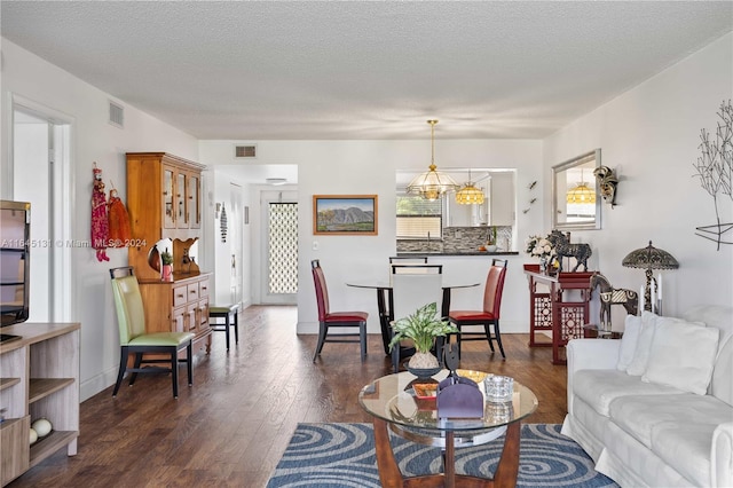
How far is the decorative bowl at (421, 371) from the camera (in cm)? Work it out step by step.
Edge pixels: (404, 364), (442, 369)
Actual size ≈ 20.3 cm
Size in pixels = √((442 − 404)² + (369 − 364)²) = 38 px
Focal length ≈ 570 px
Distance from the camera = focal length × actual size / size in pixels = 570 × 20.3 / 38 = 304.5 cm
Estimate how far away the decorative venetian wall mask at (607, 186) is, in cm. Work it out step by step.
Edge pixels: (602, 165), (614, 206)
Actual size ≈ 38.2 cm
Size in pixels = √((614 − 602)² + (206 − 165)²) = 43 px
Distance from the camera = focal length × actual size / size in pixels = 570 × 38.2 / 43 = 506.4 cm
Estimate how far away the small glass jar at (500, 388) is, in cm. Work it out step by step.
Edge pixels: (484, 388), (514, 388)
Actual size ≈ 14.2 cm
Size in pixels = 514 − 484 = 30 px
Distance from the camera = focal length × actual size / size in pixels = 570 × 14.2 / 30 = 269.8 cm
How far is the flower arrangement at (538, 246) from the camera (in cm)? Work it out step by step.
Edge pixels: (525, 250), (554, 250)
Actual size ≈ 30.0 cm
Size in pixels = 554 − 525 = 29 px
Distance from the camera = focal length × actual size / size in pixels = 570 × 30.0 / 29 = 589.7 cm
